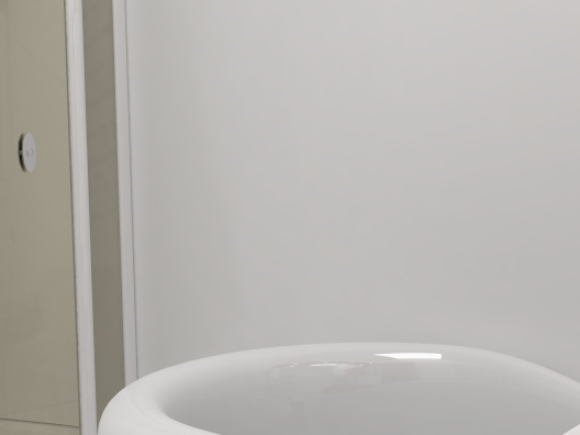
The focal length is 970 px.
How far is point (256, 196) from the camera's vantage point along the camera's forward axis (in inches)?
105

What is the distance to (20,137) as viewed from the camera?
261 cm

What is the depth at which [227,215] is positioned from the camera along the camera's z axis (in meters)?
2.73

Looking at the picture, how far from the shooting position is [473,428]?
2.13 m

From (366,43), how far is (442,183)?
41 cm

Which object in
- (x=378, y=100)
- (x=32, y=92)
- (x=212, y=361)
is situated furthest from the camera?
(x=32, y=92)

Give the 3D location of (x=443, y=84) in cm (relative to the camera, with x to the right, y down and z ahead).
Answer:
(36, -31, 231)

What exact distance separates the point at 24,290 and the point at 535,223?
4.44ft

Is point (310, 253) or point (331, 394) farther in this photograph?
point (310, 253)

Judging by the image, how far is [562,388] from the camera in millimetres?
1986

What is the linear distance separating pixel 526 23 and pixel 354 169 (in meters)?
0.56

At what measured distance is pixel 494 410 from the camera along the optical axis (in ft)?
6.88

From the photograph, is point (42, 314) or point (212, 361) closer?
point (212, 361)

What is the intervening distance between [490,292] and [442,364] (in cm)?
22

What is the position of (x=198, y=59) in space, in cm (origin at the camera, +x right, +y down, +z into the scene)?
(-26, -45, 277)

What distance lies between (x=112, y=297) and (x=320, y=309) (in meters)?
0.69

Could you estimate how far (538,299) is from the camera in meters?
2.19

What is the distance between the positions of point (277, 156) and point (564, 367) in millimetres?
932

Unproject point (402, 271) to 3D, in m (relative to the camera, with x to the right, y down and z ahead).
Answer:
(0.28, 0.13, 2.40)

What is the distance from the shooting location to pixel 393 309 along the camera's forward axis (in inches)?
95.4

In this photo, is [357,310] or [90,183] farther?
[90,183]

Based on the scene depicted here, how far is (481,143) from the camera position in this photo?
2.26 meters

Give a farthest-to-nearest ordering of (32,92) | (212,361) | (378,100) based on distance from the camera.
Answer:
(32,92) → (378,100) → (212,361)
